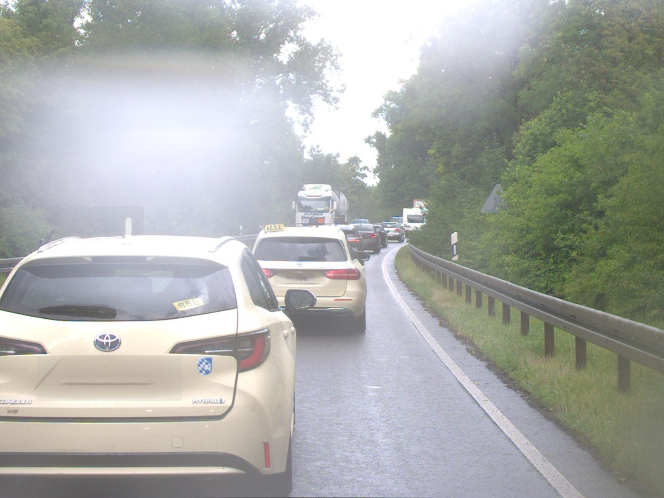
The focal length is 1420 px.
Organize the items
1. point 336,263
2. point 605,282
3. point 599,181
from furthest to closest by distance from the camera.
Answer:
point 599,181 > point 605,282 > point 336,263

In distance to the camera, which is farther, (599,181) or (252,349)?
(599,181)

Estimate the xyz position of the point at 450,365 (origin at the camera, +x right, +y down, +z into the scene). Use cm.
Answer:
(127, 123, 1514)

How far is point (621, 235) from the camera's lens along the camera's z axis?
26.0 metres

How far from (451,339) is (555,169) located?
16136 millimetres

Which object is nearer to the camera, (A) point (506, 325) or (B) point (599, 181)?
(A) point (506, 325)

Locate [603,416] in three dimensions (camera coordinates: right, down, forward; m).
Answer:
(2.02, 1.24, 10.65)

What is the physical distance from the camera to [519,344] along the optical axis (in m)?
16.3

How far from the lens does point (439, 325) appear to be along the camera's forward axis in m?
21.3

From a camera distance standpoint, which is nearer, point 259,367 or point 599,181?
point 259,367

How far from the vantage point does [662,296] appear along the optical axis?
21205 mm

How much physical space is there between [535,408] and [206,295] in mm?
4982

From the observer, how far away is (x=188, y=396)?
6735 millimetres

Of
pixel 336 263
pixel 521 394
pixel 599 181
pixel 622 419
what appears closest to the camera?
pixel 622 419

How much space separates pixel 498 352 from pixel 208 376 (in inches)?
375

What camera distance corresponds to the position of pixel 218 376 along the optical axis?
266 inches

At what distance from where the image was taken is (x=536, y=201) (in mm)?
32681

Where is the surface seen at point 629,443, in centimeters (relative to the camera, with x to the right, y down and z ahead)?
(194, 126, 932)

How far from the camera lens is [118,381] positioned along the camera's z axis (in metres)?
6.73

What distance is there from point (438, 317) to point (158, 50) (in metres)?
42.3

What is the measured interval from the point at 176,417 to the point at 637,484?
298cm

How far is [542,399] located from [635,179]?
13.5 meters

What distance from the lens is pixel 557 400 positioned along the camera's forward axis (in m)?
11.7
